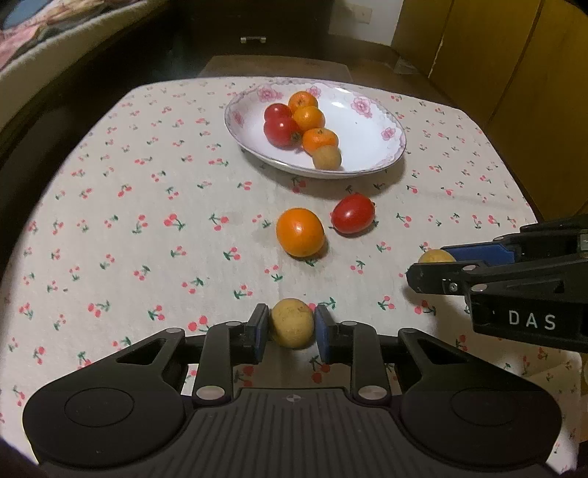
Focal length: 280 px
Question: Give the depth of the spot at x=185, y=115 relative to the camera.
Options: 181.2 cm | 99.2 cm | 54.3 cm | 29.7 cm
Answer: 29.7 cm

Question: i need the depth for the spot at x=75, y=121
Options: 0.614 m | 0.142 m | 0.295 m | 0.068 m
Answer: 0.295 m

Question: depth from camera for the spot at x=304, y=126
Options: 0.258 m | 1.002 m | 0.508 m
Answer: 0.258 m

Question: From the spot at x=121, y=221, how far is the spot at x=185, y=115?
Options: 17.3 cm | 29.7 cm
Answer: 17.3 cm

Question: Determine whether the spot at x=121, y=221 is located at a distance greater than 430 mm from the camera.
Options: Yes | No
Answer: No

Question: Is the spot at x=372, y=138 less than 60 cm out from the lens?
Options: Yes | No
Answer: Yes

